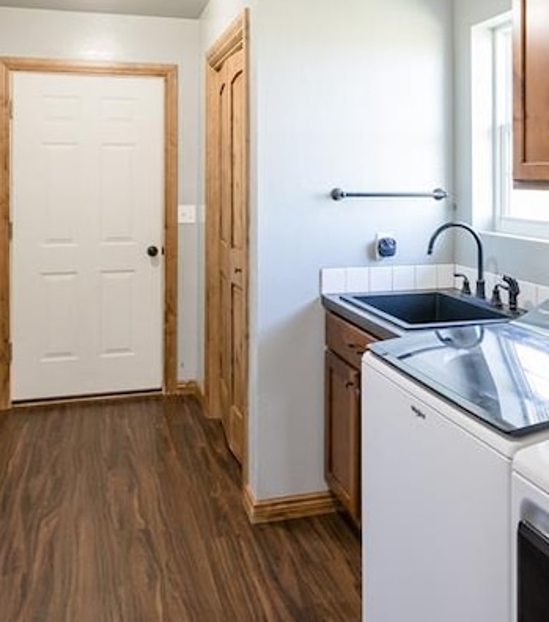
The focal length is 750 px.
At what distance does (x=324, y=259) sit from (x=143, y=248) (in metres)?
2.07

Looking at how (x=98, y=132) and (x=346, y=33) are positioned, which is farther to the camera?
(x=98, y=132)

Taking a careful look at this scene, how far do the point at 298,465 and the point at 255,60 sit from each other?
65.9 inches

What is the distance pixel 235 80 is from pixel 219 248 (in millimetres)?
959

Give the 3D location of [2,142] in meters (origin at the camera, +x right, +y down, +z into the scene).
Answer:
(-1.63, -1.01, 4.57)

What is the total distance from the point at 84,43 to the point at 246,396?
2.60 m

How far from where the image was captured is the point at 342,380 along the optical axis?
291 centimetres

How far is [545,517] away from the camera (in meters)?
1.19

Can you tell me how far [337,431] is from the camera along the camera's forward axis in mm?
2990

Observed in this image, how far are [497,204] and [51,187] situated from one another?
282cm

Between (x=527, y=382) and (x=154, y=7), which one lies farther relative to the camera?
(x=154, y=7)

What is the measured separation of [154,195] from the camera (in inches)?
192

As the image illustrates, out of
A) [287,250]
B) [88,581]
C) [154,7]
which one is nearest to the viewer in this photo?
[88,581]

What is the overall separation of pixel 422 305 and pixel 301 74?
1.06 meters

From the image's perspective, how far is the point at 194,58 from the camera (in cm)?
484

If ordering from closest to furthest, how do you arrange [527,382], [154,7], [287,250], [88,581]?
[527,382] → [88,581] → [287,250] → [154,7]

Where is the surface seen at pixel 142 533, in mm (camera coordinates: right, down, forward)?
(-535, 903, 2986)

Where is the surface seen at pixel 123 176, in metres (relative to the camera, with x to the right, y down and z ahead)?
(-0.96, -0.85, 4.82)

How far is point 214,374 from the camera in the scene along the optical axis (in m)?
4.39

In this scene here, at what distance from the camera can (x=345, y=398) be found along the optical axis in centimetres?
288

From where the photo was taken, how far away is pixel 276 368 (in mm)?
3126

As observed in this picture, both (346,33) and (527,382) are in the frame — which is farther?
(346,33)

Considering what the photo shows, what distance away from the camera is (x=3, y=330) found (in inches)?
183
